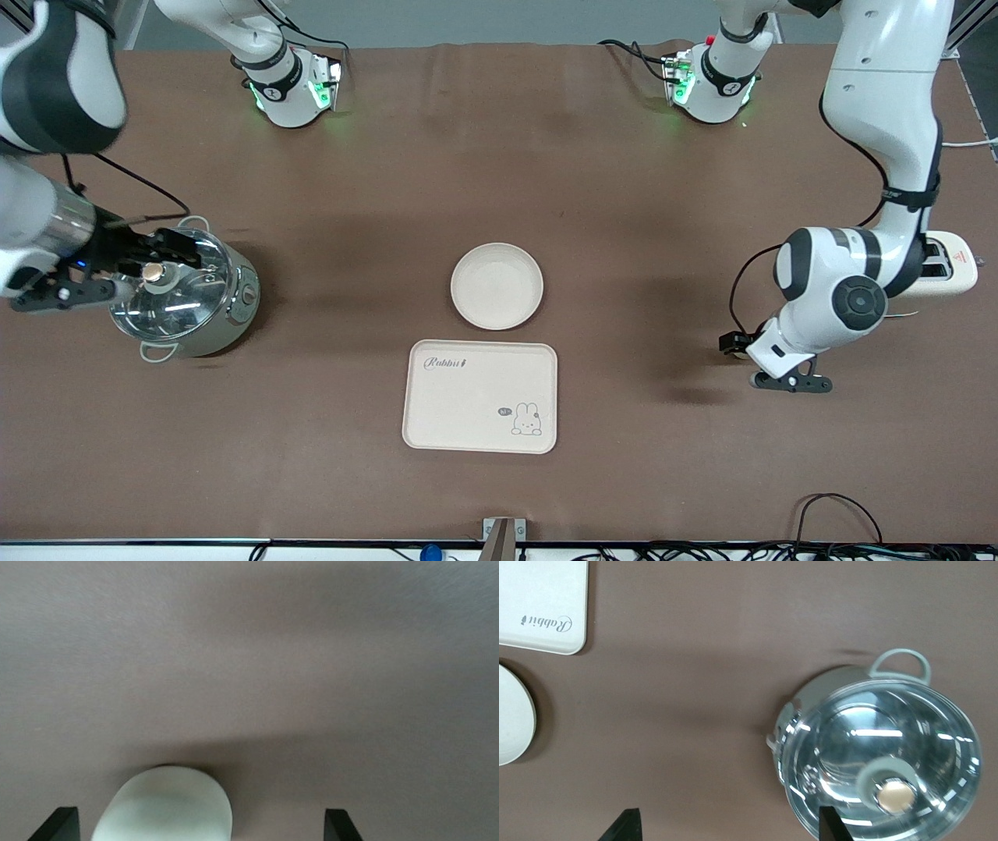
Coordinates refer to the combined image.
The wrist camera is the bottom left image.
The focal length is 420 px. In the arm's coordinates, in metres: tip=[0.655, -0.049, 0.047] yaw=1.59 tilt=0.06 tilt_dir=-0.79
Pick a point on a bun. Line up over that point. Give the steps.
Bun: pixel (162, 826)
Spot straight below the gripper: (205, 814)
Error right in the picture ~ -0.017 m
Error up in the picture ~ -0.002 m
Picture right, in the arm's axes = (cos(yaw), sin(yaw)) = (cos(1.59), sin(1.59)) = (-0.019, 1.000)
Picture up, in the arm's axes = (-sin(yaw), cos(yaw)) = (-1.000, -0.019)
Move = error right * picture right + error up * picture up = -0.017 * (-0.019, 1.000) + (-0.002) * (-1.000, -0.019) = (0.002, -0.017) m
Goal = tip + move = (0.655, -0.049) + (0.002, -0.017) = (0.657, -0.066) m
Length of the move = sqrt(0.002**2 + (-0.017)**2) = 0.017 m
Lined up before the move (within 0.02 m)? 0.017 < 0.02, so yes
